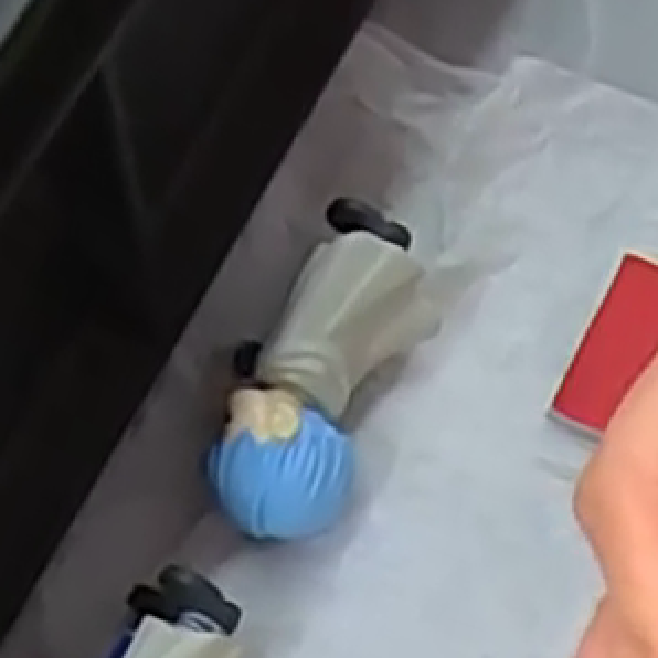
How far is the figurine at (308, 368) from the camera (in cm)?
27.4
